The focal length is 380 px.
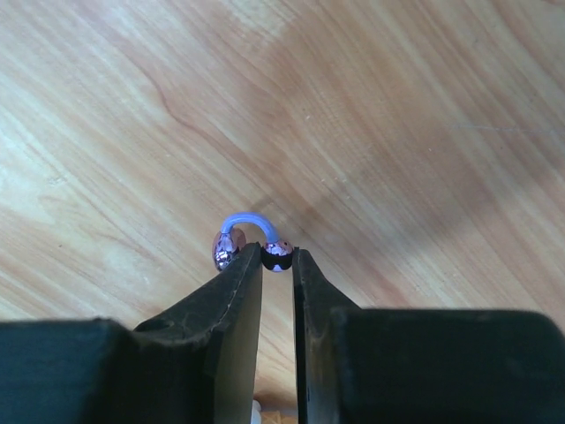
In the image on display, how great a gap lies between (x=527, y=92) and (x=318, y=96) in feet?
0.223

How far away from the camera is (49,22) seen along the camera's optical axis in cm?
12.7

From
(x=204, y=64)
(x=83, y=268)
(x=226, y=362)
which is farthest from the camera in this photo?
(x=83, y=268)

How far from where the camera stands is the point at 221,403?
0.067m

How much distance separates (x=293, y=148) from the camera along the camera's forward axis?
139 mm

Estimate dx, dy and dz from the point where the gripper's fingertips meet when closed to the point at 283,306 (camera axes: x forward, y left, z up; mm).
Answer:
(29, -3, -27)

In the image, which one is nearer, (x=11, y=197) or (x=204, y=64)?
(x=204, y=64)

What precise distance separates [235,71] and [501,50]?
0.279 ft

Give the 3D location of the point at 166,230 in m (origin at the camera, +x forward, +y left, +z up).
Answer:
(0.164, 0.050, -0.008)

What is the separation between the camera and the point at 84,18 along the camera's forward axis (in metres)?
0.125

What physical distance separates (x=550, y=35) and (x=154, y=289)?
0.183 meters

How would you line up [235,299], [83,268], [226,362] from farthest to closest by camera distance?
1. [83,268]
2. [235,299]
3. [226,362]

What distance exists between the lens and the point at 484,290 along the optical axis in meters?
0.160

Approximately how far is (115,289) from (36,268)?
0.039 meters

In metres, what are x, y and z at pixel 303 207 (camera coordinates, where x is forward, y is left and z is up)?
(0.150, -0.008, 0.002)

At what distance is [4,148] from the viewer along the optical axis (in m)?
0.153

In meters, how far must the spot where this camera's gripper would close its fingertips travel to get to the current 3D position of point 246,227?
0.019

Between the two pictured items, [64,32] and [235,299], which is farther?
[64,32]

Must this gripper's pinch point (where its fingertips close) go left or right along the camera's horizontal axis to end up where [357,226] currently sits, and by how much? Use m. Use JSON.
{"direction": "right", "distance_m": 0.033}

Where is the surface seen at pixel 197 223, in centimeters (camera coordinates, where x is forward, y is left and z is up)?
(16.0, 3.6, -0.5)

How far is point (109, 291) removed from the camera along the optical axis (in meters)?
0.186

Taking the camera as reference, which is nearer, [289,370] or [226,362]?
[226,362]

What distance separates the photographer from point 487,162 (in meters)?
0.132

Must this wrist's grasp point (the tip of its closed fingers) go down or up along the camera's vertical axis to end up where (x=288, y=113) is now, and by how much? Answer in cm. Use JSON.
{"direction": "up", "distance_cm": 5.2}

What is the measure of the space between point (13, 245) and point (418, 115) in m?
0.186

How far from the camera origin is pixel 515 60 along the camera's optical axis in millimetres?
115
